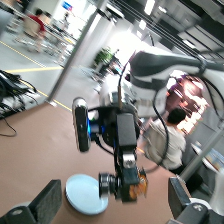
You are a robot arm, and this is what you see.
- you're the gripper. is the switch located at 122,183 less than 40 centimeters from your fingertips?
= yes
